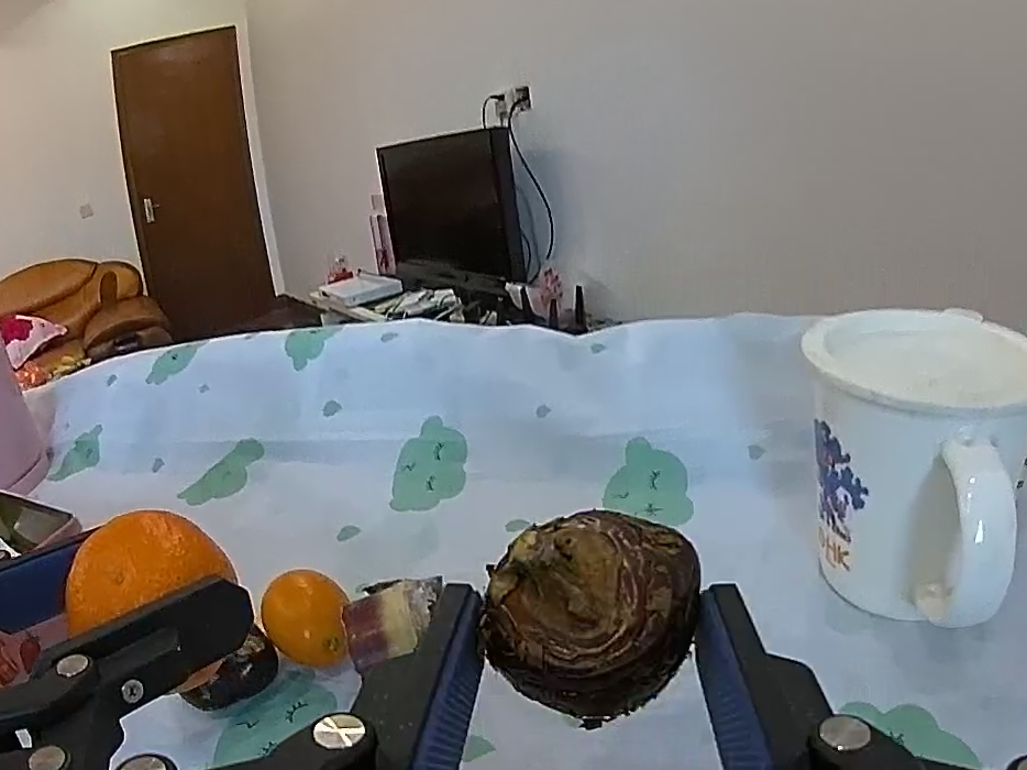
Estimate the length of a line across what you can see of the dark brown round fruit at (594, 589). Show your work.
Actual span ≈ 3.7 cm
Opposite edges: (570, 715), (610, 511)
Span in the image = sqrt((610 - 570)^2 + (715 - 511)^2) = 208 px
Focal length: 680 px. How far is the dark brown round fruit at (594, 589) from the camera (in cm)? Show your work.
Depth = focal length * actual span / span in the image = 680 * 3.7 / 208 = 12.1 cm
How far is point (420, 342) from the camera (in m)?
0.40
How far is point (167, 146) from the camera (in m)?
3.43
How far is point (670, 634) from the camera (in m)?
0.11
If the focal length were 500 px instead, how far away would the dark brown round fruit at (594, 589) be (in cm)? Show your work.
Depth = focal length * actual span / span in the image = 500 * 3.7 / 208 = 8.9 cm
